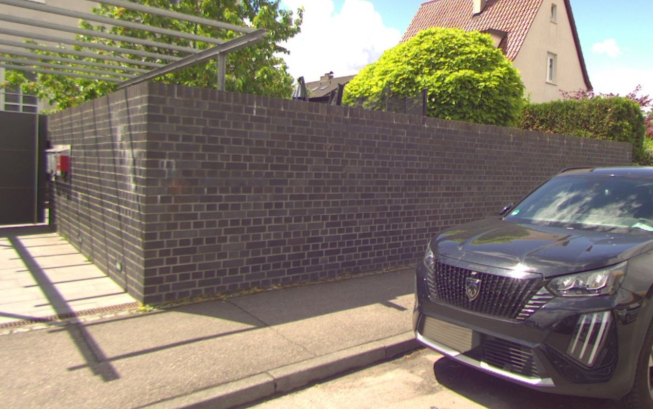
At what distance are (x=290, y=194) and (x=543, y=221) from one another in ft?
9.09

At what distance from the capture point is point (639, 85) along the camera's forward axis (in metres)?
15.0

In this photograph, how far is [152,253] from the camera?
4.89 m

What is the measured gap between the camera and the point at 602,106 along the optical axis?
11131 mm

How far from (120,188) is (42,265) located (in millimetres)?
1520

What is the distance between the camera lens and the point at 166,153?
487 centimetres

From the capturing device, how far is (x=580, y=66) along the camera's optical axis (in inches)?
976

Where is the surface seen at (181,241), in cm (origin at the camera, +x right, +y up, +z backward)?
(-136, -33, -504)

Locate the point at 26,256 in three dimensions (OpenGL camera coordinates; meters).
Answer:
(-3.72, -0.60, -6.82)

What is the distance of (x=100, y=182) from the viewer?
250 inches

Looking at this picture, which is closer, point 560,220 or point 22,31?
point 560,220

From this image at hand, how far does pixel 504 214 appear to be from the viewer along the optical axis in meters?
4.45

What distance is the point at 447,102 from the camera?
8.96m

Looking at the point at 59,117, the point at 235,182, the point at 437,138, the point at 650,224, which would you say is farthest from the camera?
the point at 59,117

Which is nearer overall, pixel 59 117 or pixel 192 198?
pixel 192 198

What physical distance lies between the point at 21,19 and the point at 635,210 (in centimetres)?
700

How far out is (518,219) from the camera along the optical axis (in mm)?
4075

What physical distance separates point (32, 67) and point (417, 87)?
6.70 meters

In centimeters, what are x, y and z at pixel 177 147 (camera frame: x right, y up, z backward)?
(-139, 52, -492)

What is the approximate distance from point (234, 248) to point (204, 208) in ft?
1.67

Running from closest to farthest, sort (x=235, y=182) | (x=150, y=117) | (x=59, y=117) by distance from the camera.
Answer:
(x=150, y=117) → (x=235, y=182) → (x=59, y=117)

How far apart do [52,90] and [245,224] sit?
26.8 feet

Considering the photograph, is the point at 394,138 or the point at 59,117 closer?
the point at 394,138
